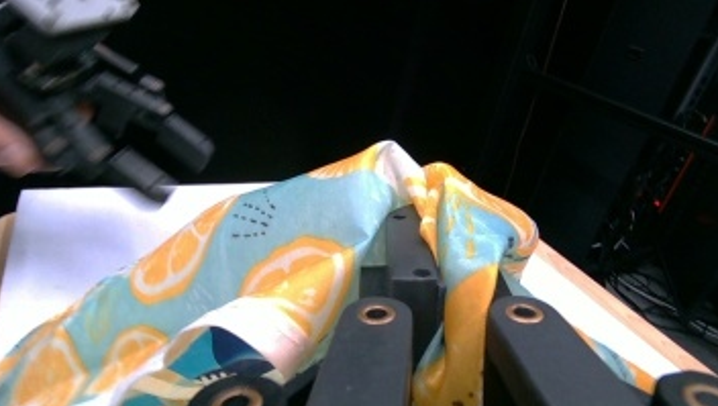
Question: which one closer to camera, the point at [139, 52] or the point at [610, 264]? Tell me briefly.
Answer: It looks like the point at [139, 52] is nearer.

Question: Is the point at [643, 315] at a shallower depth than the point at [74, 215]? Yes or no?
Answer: no

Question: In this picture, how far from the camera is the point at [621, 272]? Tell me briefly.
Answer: About 171.0 centimetres from the camera.

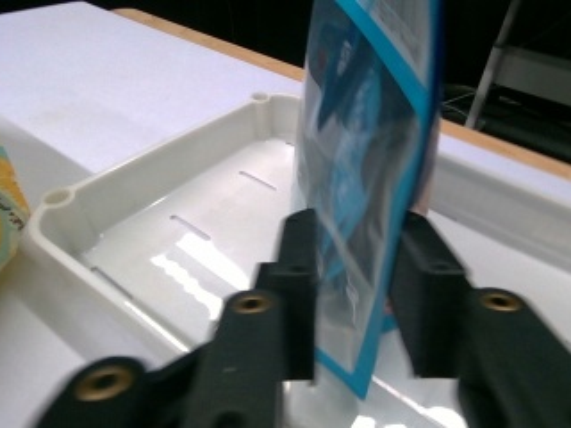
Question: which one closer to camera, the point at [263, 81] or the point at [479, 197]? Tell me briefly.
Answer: It looks like the point at [479, 197] is nearer.

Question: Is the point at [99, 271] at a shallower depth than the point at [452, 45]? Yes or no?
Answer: yes

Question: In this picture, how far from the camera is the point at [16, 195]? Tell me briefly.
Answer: About 22.1 centimetres from the camera.

